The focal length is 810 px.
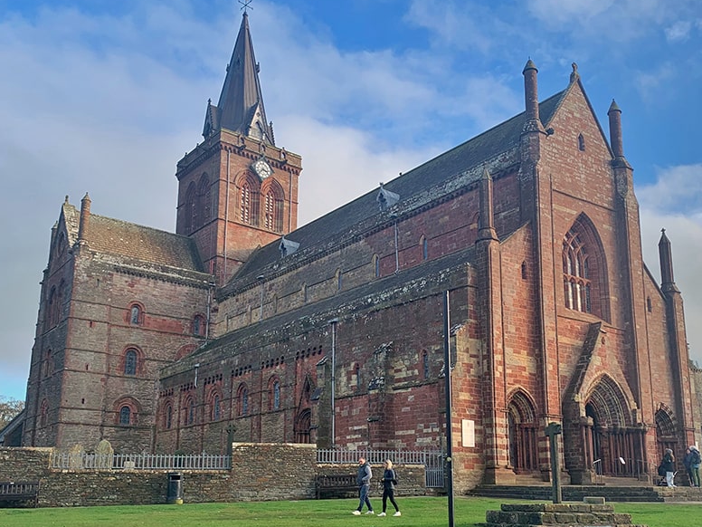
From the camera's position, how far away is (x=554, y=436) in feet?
52.7

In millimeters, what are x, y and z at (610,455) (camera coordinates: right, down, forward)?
(10080, 7480, 30972)

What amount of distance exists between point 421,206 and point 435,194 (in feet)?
3.52

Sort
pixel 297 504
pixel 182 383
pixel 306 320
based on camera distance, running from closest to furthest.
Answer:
pixel 297 504 < pixel 306 320 < pixel 182 383

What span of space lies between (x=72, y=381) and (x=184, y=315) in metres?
8.41

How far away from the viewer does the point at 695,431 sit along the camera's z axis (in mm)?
33499

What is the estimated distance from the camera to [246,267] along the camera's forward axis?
5635cm

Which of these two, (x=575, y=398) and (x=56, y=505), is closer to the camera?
(x=56, y=505)

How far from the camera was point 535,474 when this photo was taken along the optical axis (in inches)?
1132

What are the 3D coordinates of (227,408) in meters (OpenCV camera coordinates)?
(-6.32, 7.45, 41.92)

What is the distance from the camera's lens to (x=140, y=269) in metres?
52.4

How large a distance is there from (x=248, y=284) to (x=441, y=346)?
2366 centimetres

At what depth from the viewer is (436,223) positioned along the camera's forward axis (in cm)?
3634

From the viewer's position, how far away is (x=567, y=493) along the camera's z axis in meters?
23.5

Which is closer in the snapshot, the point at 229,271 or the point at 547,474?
the point at 547,474

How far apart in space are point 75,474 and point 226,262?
34.1 m

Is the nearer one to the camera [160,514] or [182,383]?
[160,514]

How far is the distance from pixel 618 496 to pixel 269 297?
92.7 feet

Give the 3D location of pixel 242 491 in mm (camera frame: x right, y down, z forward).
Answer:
(-3244, 6851, 24570)

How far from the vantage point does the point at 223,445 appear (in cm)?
4152

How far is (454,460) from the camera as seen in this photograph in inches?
1060

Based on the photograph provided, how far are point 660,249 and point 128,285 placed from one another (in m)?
32.1

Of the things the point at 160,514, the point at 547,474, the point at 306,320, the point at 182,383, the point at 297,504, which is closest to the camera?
the point at 160,514
